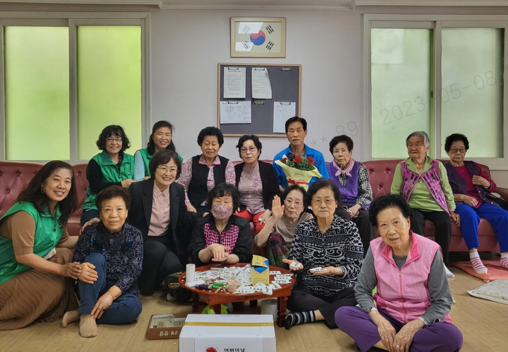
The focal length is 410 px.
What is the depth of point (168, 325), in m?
2.19
